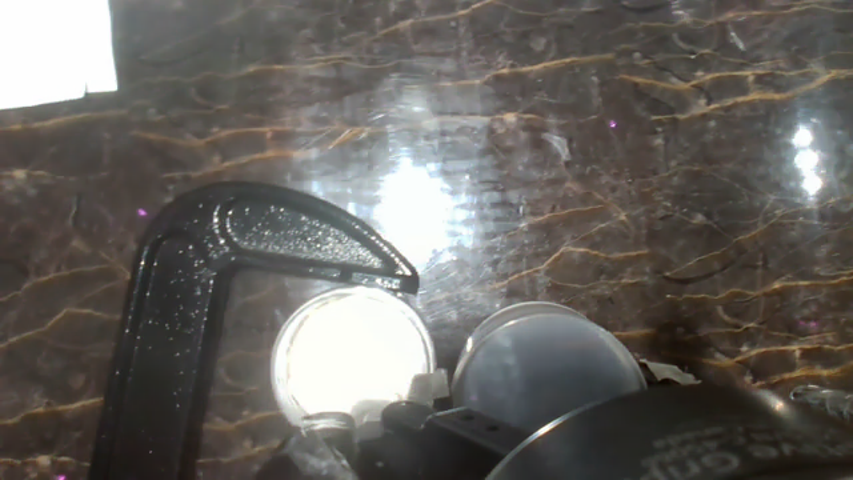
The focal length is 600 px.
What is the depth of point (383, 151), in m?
0.318
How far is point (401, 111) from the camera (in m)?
0.319
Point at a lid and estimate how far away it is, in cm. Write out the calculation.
Location: (353, 348)
Edge pixels: (272, 357), (433, 354)
Size in pixels = √((433 - 272)² + (357 - 354)²) = 161 px
Real size ≈ 6.2 cm
Depth = focal length × real size / size in pixels = 600 × 6.2 / 161 = 23.1 cm
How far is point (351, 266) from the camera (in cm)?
29.5
